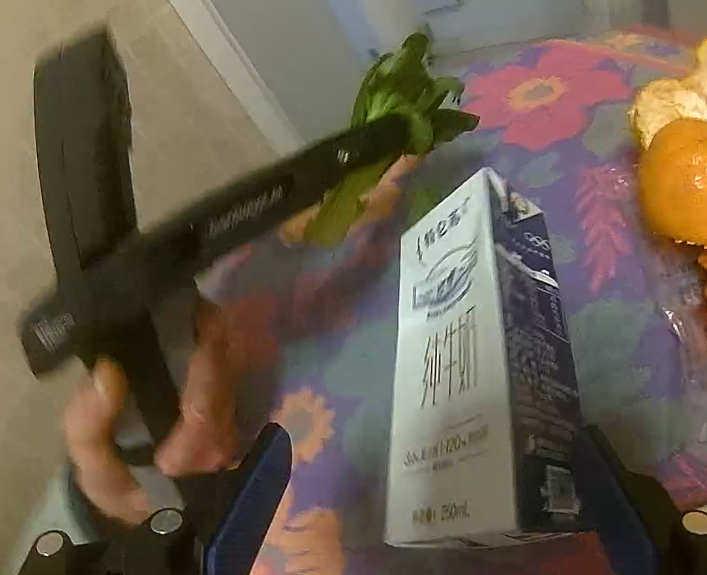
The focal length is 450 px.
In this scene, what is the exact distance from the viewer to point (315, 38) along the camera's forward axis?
0.838 metres

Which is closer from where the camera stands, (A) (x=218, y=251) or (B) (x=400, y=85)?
(A) (x=218, y=251)

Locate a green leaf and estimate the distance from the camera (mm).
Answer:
(406,97), 191 mm

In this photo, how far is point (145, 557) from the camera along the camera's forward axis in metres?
0.064

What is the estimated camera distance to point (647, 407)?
0.437ft

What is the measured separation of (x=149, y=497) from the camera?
179 mm

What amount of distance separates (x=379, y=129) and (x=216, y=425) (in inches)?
5.70

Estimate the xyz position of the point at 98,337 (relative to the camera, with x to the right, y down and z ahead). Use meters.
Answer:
(-0.096, 0.016, 0.146)

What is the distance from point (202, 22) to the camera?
2.025 feet

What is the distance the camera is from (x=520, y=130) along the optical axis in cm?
26.2

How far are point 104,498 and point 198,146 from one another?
24.24 inches

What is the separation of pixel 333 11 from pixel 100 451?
99.1 cm

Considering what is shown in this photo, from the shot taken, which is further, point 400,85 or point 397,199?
point 397,199

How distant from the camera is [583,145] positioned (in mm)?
226

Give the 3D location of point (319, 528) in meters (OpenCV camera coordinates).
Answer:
(-0.018, 0.103, 0.174)

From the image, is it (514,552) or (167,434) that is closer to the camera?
(514,552)

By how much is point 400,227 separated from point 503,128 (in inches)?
3.91

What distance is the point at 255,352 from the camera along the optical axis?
260 mm
